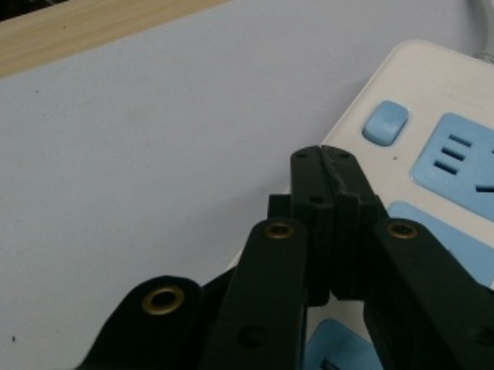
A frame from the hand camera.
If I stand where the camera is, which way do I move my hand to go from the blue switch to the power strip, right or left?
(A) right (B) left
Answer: A
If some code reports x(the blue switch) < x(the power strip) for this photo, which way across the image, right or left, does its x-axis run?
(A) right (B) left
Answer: A
